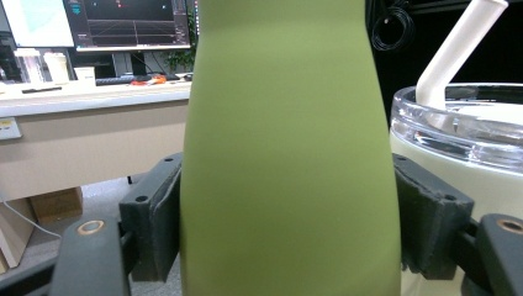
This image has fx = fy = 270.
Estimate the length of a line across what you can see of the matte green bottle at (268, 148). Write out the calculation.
Real size ≈ 5.2 cm
Endpoints: (184, 148), (389, 148)
Size in pixels = 389 - 184 = 205 px
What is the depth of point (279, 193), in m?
0.06
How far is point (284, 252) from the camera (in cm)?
6.3
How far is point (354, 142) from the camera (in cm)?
6.3
